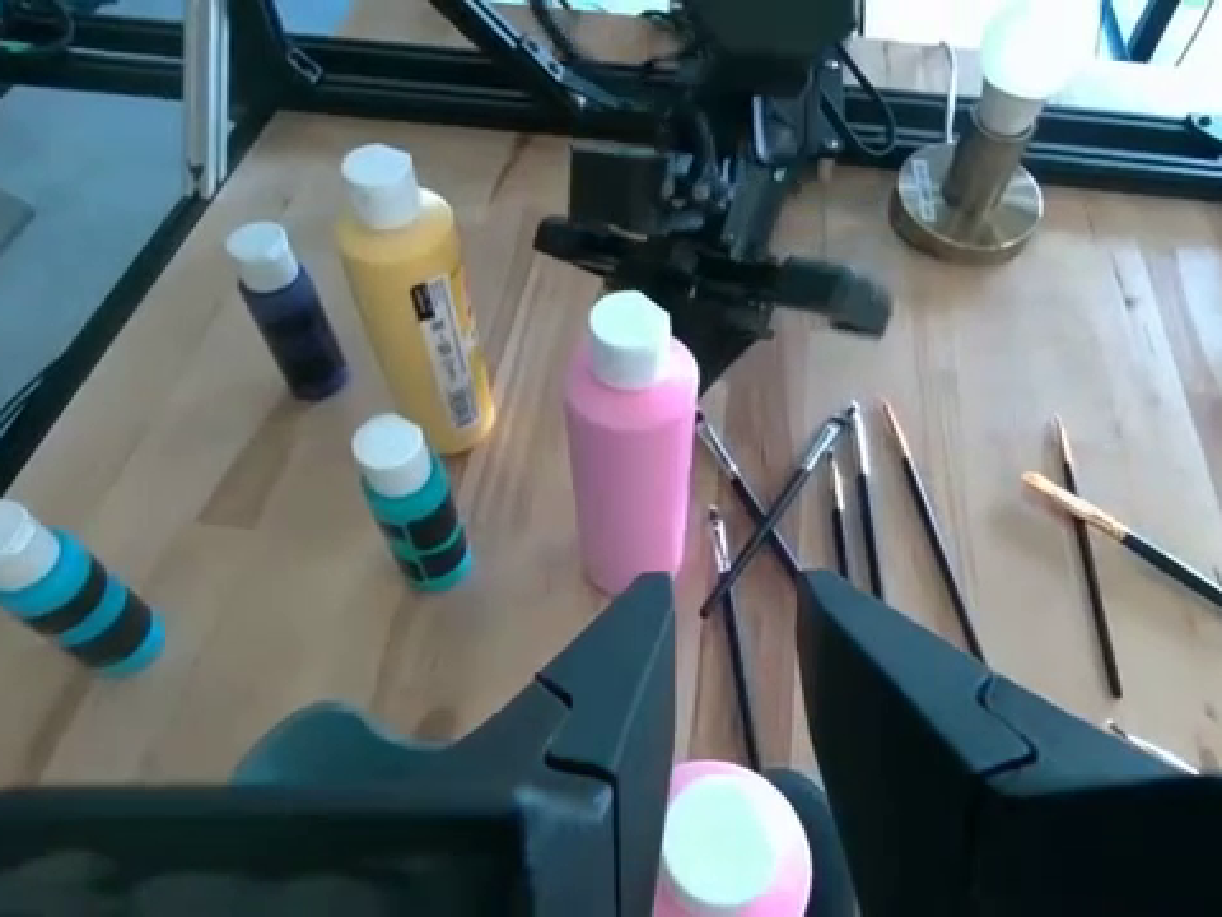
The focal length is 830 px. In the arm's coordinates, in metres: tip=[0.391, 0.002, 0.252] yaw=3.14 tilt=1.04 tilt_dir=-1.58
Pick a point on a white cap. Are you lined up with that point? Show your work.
White cap: at (1, 543)
Spot straight below the gripper: (714, 809)
Offset right in the image ≈ -0.247 m
Offset up in the image ≈ 0.104 m
Image right, in the arm's axes = (cos(yaw), sin(yaw)) = (cos(3.14), sin(3.14)) = (-1.000, 0.002)
Image up, in the arm's axes = (-sin(yaw), cos(yaw)) = (-0.002, -1.000)
Move = offset right · image right + offset up · image up = -0.247 · (-1.000, 0.002) + 0.104 · (-0.002, -1.000) = (0.247, -0.104) m
Target = tip + move = (0.391, 0.002) + (0.247, -0.104) = (0.638, -0.102) m
Length of the move = √(0.247² + (-0.104)²) = 0.268 m
Lined up (within 0.02 m)? 0.268 ≥ 0.02, so no
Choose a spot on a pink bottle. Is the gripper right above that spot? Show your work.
Pink bottle: at (635, 373)
Spot straight below the gripper: (714, 809)
Offset right in the image ≈ -0.022 m
Offset up in the image ≈ 0.143 m
Image right, in the arm's axes = (cos(yaw), sin(yaw)) = (cos(3.14), sin(3.14)) = (-1.000, 0.002)
Image up, in the arm's axes = (-sin(yaw), cos(yaw)) = (-0.002, -1.000)
Move = offset right · image right + offset up · image up = -0.022 · (-1.000, 0.002) + 0.143 · (-0.002, -1.000) = (0.022, -0.143) m
Target = tip + move = (0.391, 0.002) + (0.022, -0.143) = (0.413, -0.141) m
Length of the move = √(0.022² + (-0.143)²) = 0.145 m
Lined up (within 0.02 m)? 0.145 ≥ 0.02, so no
